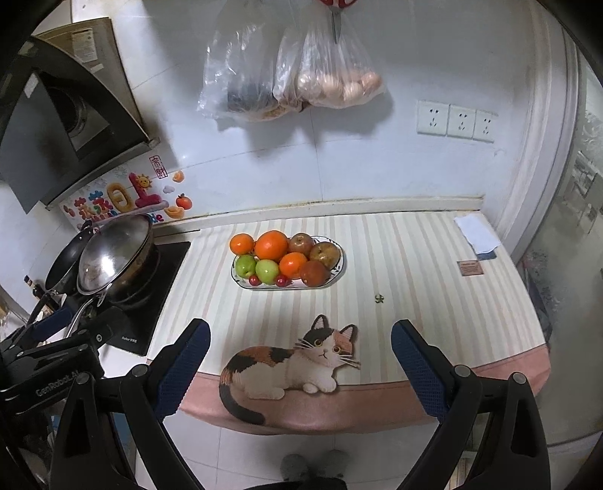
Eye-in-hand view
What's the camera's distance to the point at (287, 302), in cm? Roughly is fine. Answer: 51 cm.
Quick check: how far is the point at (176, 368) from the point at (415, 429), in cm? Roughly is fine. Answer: 121 cm.
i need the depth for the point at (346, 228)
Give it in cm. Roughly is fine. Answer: 63 cm.
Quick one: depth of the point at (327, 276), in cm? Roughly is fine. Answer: 49 cm.
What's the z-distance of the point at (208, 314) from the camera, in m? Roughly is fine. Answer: 0.52 m.
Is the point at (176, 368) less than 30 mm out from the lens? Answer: No.
